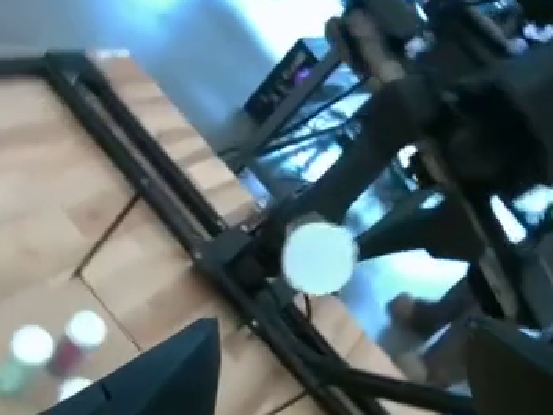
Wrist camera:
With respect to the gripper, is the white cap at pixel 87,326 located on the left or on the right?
Left
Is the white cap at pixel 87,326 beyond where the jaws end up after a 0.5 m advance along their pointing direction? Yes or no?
No
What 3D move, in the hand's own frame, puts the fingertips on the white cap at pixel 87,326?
Left 0.163 m / down 0.122 m / forward 0.233 m
